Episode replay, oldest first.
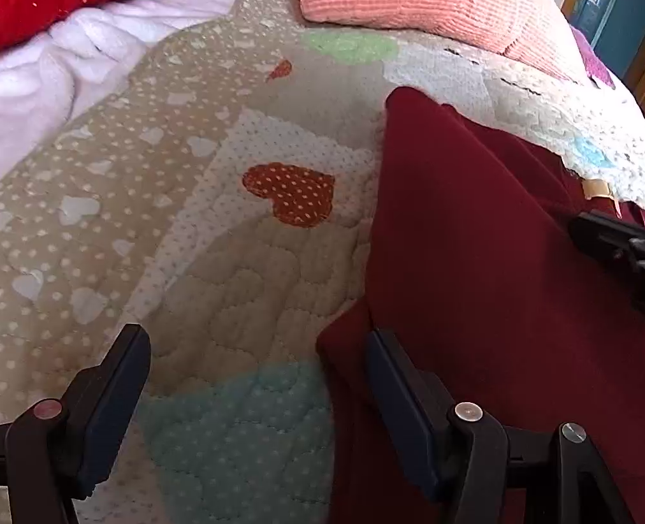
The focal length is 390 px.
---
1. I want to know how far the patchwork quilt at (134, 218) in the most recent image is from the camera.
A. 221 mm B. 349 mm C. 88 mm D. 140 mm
D.
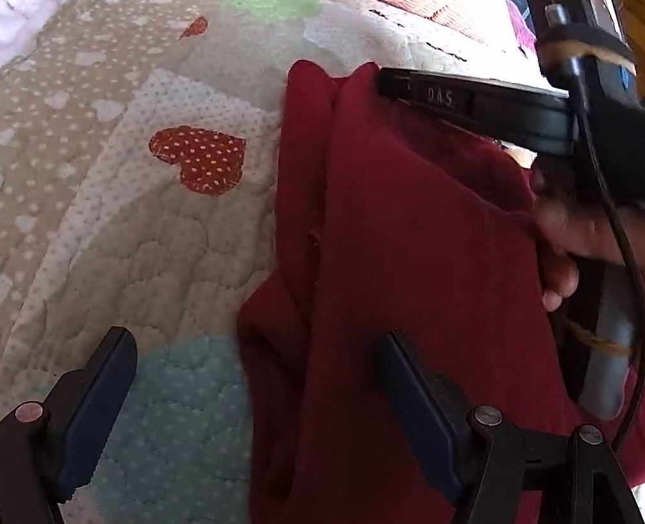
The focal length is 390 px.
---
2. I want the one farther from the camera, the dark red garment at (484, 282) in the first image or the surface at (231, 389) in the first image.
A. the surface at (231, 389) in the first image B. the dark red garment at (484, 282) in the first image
B.
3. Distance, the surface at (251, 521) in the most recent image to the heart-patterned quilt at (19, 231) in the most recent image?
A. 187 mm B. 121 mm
B.
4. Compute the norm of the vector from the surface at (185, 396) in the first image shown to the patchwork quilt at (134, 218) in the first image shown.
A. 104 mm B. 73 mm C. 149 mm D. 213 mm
B.
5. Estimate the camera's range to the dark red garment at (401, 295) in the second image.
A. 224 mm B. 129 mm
B.
